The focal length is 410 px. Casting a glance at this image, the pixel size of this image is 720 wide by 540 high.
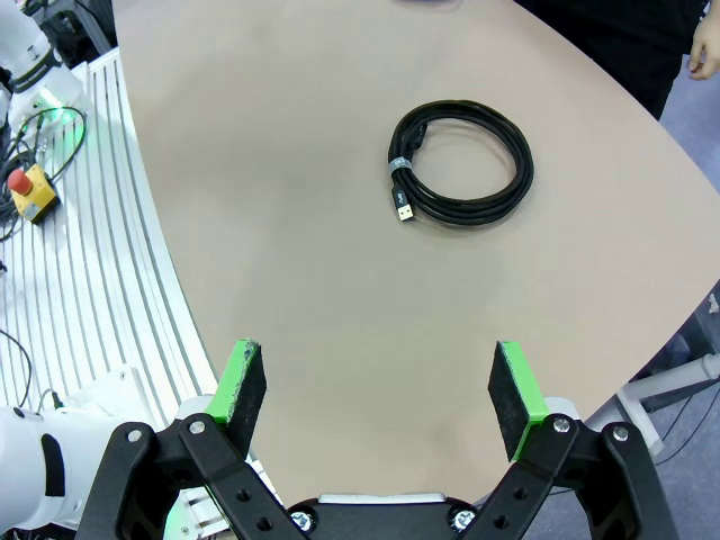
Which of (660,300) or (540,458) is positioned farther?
(660,300)

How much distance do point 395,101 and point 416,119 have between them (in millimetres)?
44

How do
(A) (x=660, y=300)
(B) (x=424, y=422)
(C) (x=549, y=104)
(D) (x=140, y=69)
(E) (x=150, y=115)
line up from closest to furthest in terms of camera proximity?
1. (B) (x=424, y=422)
2. (A) (x=660, y=300)
3. (C) (x=549, y=104)
4. (E) (x=150, y=115)
5. (D) (x=140, y=69)

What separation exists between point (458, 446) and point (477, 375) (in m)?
0.059

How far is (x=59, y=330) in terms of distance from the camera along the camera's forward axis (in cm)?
50.1

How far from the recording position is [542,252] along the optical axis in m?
0.351

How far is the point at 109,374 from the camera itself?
0.461m

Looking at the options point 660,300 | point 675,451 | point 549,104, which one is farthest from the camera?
point 675,451

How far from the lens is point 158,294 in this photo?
0.512 metres

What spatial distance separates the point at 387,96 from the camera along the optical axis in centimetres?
43.0

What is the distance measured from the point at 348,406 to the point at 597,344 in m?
0.225

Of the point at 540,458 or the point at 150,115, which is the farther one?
the point at 150,115

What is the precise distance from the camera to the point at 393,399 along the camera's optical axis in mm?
311

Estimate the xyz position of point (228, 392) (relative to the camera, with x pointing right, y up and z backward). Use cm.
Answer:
(-3.7, -3.1, -10.7)

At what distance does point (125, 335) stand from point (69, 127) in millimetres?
537

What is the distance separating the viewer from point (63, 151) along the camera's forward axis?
64.3 cm

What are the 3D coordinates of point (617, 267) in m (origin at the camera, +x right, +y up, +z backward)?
(0.248, 0.013, -0.341)

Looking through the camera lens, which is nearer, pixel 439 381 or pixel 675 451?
pixel 439 381

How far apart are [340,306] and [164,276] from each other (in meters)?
0.314

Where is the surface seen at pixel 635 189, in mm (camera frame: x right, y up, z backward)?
(303, 101, -372)

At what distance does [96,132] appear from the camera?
65.1 centimetres

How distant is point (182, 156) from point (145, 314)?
226 mm

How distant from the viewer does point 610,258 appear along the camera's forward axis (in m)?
0.345
